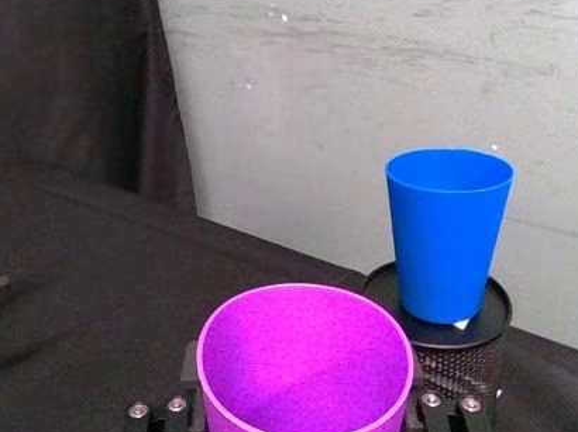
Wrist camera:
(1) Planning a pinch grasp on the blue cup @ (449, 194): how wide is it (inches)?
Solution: About 2.0 inches
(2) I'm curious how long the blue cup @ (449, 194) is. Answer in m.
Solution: About 0.096 metres
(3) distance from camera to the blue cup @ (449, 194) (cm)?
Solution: About 25.9 centimetres
